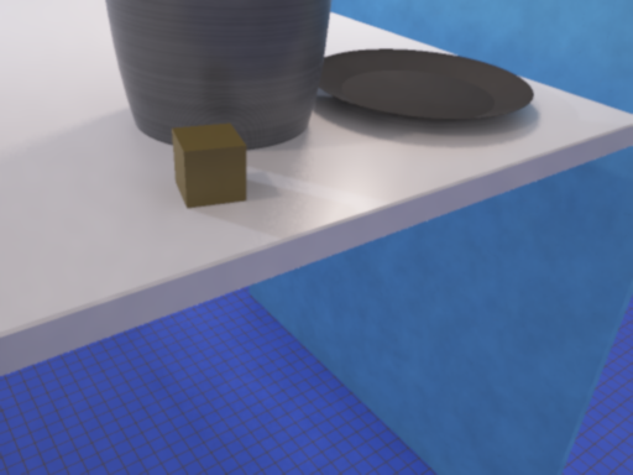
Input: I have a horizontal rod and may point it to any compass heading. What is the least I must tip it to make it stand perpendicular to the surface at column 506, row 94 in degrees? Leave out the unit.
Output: 68
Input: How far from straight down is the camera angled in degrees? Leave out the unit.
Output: 59
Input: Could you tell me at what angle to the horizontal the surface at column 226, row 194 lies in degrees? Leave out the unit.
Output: 90
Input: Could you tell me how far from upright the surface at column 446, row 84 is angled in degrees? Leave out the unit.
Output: 90
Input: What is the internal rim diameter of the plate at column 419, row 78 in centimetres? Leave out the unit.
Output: 25.2
